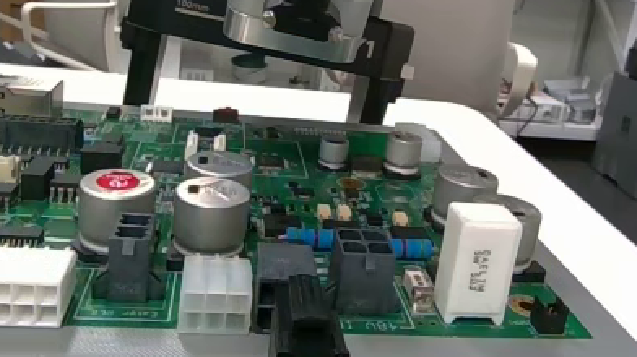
Operator: Tell me if the white connector at column 215, row 292 is wider than 3cm.
Robot: No.
Operator: Need depth of the white connector at column 215, row 292 from the camera. (in centimeters) Reply in plain English.
Robot: Roughly 12.9cm.
